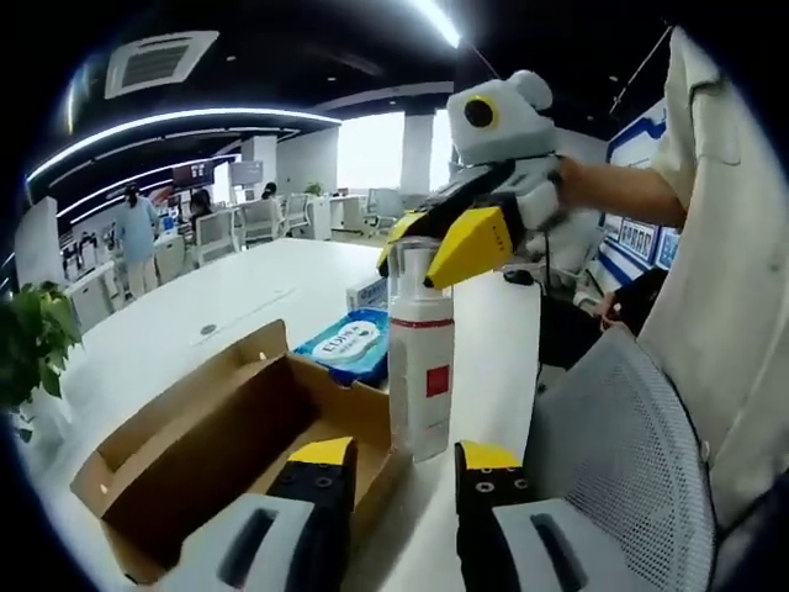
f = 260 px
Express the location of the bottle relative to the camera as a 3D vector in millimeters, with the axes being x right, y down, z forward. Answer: (7, 17, 119)
